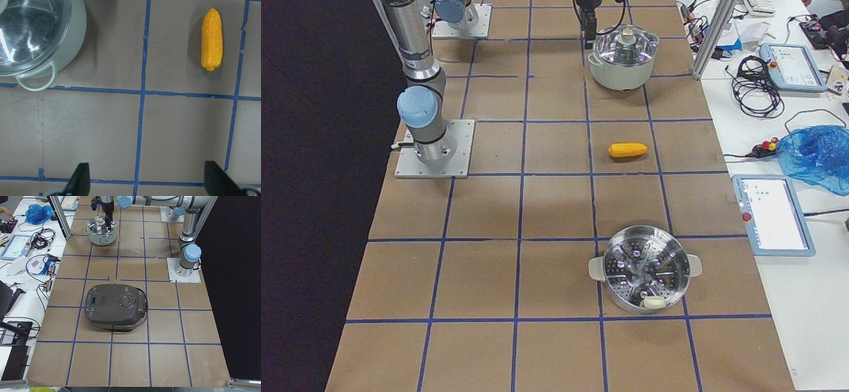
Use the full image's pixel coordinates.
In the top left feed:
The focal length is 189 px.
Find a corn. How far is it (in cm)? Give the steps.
Location: (212, 38)
Edge pixels: (212, 8), (212, 70)
Size in the image = 70 − 8 = 62 px
Real size ≈ 13.8 cm
Depth = focal length × real size / size in the image = 189 × 13.8 / 62 = 42.1 cm
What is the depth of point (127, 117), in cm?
46.6
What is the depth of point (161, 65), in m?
0.453
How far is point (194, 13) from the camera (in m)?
0.440
